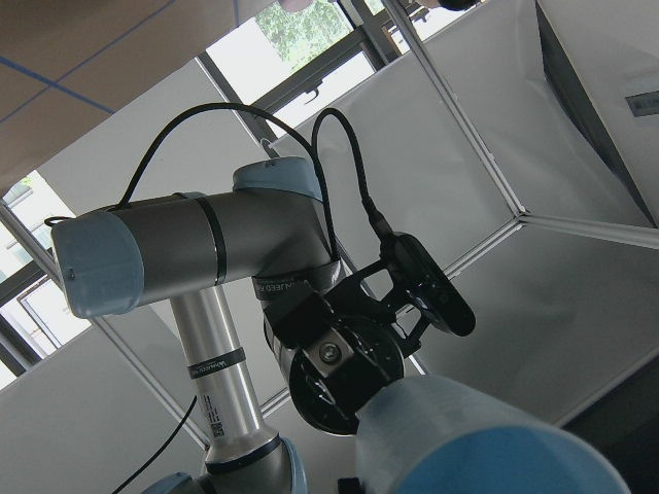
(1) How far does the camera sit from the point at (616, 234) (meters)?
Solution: 1.060
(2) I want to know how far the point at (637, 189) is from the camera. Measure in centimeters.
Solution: 296.4
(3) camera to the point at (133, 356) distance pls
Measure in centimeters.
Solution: 133.8
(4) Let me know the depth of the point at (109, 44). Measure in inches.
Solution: 33.9
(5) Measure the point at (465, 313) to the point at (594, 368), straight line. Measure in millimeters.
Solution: 3121
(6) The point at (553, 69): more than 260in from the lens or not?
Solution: no
